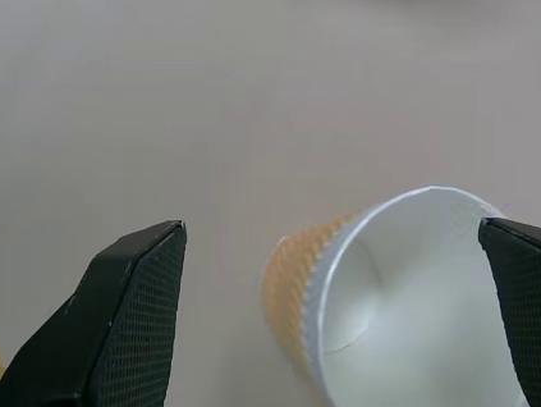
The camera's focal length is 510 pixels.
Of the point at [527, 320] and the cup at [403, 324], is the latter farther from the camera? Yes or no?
yes
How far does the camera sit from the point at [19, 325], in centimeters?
19 cm
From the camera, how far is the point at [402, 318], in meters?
0.21 m
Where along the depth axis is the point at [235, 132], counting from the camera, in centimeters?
21 cm
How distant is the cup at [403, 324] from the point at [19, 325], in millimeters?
147 mm
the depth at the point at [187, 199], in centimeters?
21 cm
